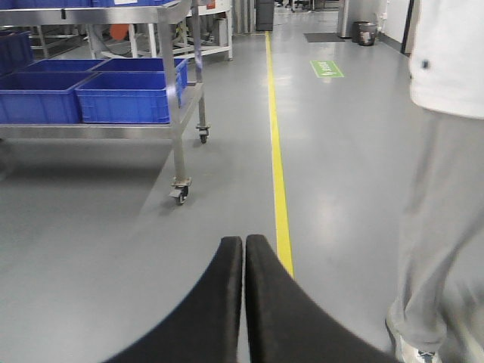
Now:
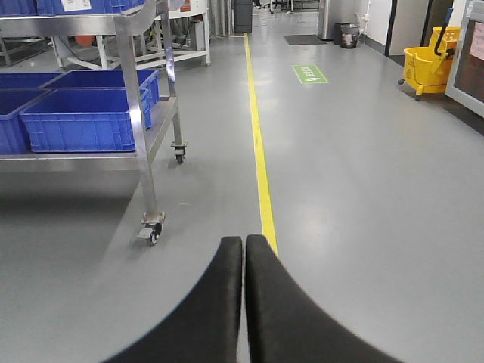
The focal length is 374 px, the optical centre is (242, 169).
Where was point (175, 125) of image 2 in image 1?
[200, 108]
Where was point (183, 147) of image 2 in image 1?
[206, 129]
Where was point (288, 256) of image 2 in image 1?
[296, 217]
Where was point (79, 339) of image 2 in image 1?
[122, 269]
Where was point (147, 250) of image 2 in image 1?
[176, 209]
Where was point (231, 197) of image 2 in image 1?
[248, 171]
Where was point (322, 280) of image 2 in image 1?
[324, 234]
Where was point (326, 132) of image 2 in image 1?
[337, 120]
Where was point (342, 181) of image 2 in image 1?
[349, 161]
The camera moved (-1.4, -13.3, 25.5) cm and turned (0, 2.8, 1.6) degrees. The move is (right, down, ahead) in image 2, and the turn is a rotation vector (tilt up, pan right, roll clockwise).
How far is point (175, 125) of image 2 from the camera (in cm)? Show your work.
Same point in image 1: (200, 108)
Lens distortion: small
Without the rotation = (200, 108) rotated by (0, -2.8, -1.6) degrees = (180, 109)
Disparity in y = 109 - 125 = -16 px
Pixels from centre = 109 - 169 = -60 px
Depth = (focal length × move down - pixels from centre × move ahead) / disparity = (374 × (-13.3) - (-60) × 25.5) / (-16) = (-4974.2 - (-1530)) / (-16) = -3444.2 / (-16) = 215.3 cm
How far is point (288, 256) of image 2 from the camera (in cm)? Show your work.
Same point in image 1: (296, 217)
Lens distortion: small
Without the rotation = (296, 217) rotated by (0, -2.8, -1.6) degrees = (279, 215)
Disparity in y = 215 - 256 = -41 px
Pixels from centre = 215 - 169 = 46 px
Depth = (focal length × move down - pixels from centre × move ahead) / disparity = (374 × (-13.3) - 46 × 25.5) / (-41) = (-4974.2 - 1173) / (-41) = -6147.2 / (-41) = 149.9 cm
